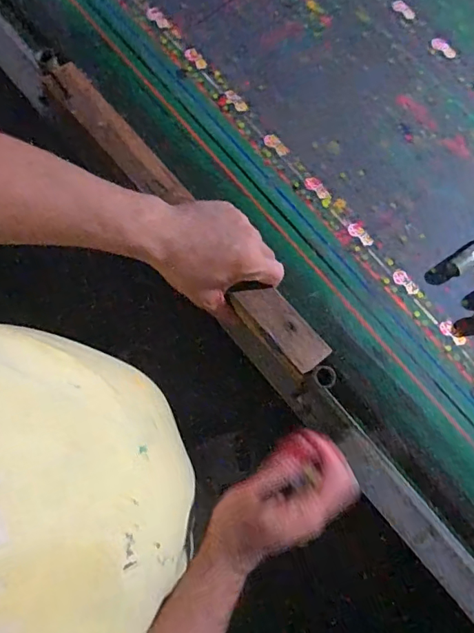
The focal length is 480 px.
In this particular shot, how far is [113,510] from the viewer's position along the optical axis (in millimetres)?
317

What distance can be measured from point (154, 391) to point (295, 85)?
0.412 meters

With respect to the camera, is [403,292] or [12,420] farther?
[403,292]

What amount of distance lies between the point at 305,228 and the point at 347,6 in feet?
1.023

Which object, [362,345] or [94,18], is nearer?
[362,345]

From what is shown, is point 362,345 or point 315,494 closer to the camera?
point 315,494

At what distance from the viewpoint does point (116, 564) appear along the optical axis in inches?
12.33

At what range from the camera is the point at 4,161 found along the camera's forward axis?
37.5cm

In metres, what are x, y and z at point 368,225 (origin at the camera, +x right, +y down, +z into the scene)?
(0.156, -0.107, 0.564)

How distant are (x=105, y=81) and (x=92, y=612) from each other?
57.3cm

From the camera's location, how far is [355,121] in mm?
578

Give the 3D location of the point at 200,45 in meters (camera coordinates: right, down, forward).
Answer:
(-0.046, -0.341, 0.599)

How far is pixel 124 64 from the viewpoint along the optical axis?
593 millimetres

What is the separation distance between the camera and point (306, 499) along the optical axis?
1.325 ft

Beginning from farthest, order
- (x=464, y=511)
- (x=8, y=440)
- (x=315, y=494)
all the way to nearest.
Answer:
(x=464, y=511) → (x=315, y=494) → (x=8, y=440)

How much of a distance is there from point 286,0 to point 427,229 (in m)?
0.349

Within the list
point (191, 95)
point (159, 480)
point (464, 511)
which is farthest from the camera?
point (191, 95)

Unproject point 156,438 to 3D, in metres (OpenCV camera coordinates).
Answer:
(-0.067, 0.101, 0.396)

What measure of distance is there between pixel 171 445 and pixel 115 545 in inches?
4.32

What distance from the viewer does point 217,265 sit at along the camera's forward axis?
0.453 metres

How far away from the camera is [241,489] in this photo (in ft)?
1.312

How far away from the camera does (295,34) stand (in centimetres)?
61.1

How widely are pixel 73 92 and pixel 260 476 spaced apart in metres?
0.457
